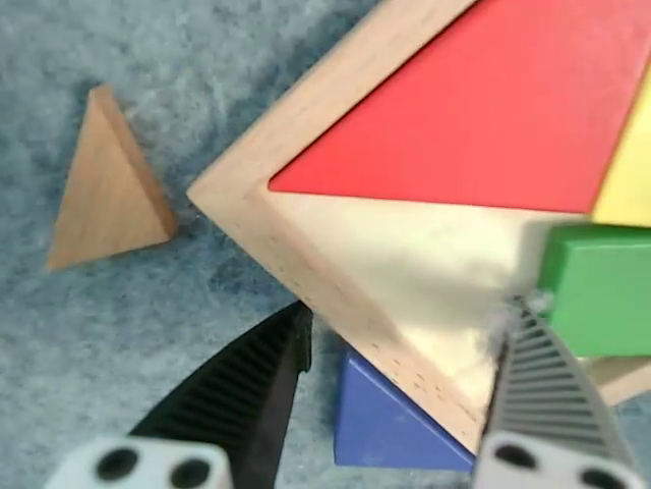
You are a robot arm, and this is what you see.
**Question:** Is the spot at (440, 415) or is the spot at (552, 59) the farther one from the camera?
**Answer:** spot at (440, 415)

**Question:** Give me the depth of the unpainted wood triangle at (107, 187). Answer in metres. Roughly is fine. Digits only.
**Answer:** 0.10

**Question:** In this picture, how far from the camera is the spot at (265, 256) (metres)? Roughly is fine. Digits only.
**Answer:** 0.10

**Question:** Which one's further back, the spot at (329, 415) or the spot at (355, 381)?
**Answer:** spot at (329, 415)

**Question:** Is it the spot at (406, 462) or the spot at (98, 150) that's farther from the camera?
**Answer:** spot at (406, 462)

